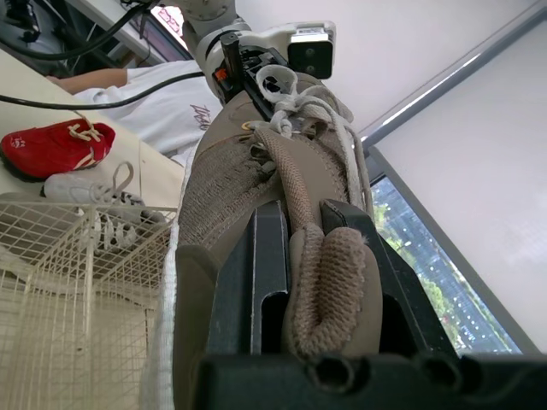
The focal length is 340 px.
the camera and pixel [240, 181] more than 16 centimetres apart? Answer: nope
Need to know how much deeper pixel [231, 214] is than pixel [236, 368]. In cm, please. Answer in a sentence. Answer: Pixel [231, 214] is farther from the camera than pixel [236, 368] by 6.2 centimetres.
Pixel [338, 186] or pixel [407, 104], farther from camera? Answer in a sentence. Answer: Comparing how far pixel [338, 186] and pixel [407, 104] are from the camera, the farther is pixel [407, 104].
If you measured straight from pixel [465, 120] to pixel [231, 214] with a ruler, what would you get? In cm, please. Answer in a sentence. Answer: The real-world distance between pixel [465, 120] and pixel [231, 214] is approximately 122.6 centimetres.
